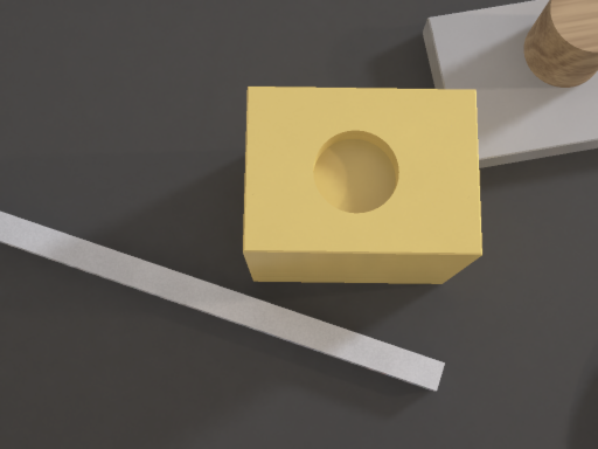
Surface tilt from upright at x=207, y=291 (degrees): 90°
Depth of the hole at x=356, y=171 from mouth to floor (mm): 8 mm
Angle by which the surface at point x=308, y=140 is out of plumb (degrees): 90°
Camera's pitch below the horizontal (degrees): 78°
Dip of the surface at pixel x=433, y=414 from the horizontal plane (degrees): 0°
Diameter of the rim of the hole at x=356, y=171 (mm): 26 mm
